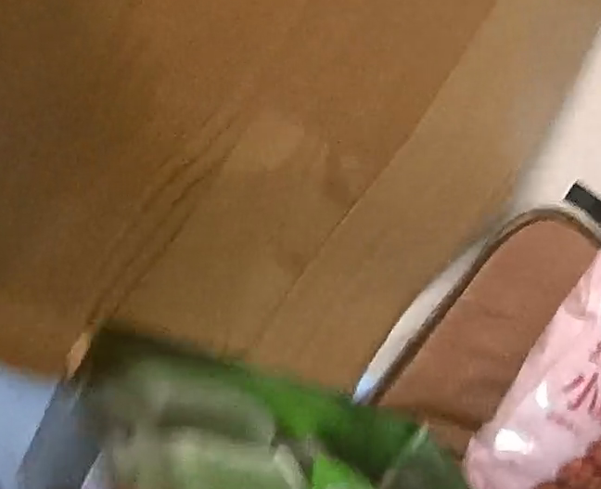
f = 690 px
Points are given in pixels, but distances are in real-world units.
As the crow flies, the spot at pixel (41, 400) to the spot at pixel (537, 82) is 350 mm.
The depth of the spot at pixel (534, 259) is 492 mm.
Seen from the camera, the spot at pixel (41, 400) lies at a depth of 339 mm.
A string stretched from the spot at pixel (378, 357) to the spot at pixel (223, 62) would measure 253 mm.
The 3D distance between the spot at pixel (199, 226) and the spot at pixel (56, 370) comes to 118 mm.
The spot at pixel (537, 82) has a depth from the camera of 413 mm.
